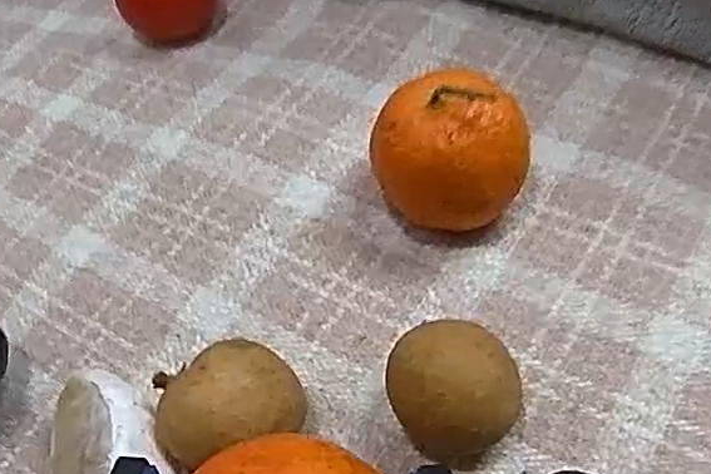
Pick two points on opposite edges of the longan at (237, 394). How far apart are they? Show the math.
True span ≈ 2.9 cm
Edge pixels: (154, 428), (294, 372)
Span in the image = √((294 − 154)² + (428 − 372)²) = 151 px
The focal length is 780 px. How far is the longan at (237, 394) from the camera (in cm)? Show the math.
Depth = focal length × true span ÷ span in the image = 780 × 2.9 ÷ 151 = 15.0 cm
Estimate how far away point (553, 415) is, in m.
0.148
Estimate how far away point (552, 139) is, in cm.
18.4
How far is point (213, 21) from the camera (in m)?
0.248
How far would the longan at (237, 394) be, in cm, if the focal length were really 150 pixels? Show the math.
Depth = focal length × true span ÷ span in the image = 150 × 2.9 ÷ 151 = 2.9 cm
